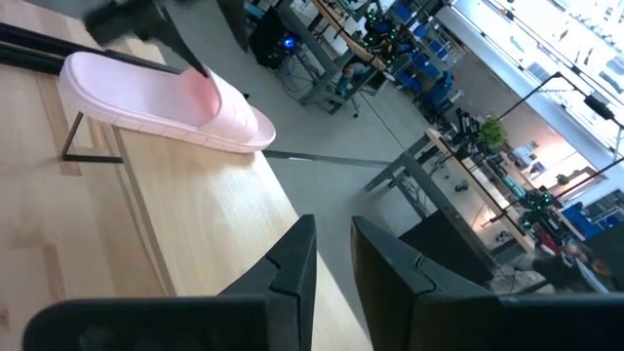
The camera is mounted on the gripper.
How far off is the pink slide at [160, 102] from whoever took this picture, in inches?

About 13.6 in.

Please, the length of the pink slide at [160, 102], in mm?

About 242 mm.

